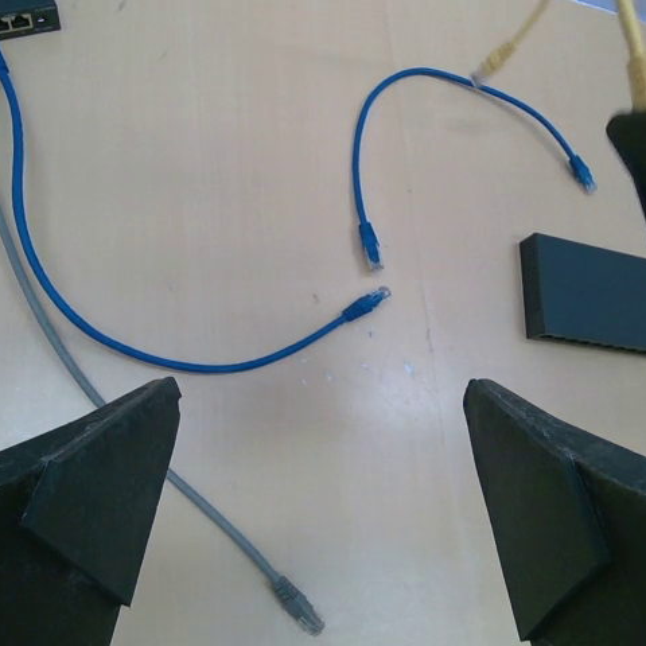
How far must the jaws travel forward to reach the level of the black TP-LINK switch at pixel (598, 296)?
Around 25.4 cm.
Could you work out how far sideways the hand has to go to line up with the black TP-LINK switch at pixel (598, 296)?
Right 24.7 cm.
